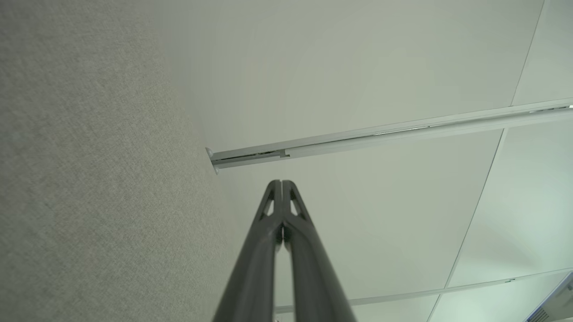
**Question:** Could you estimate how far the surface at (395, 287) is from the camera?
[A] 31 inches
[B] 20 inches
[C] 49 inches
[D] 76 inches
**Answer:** [C] 49 inches

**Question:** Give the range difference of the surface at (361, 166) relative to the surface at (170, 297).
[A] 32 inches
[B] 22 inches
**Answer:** [B] 22 inches

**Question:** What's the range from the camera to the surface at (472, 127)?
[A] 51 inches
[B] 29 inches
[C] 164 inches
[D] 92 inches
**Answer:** [B] 29 inches

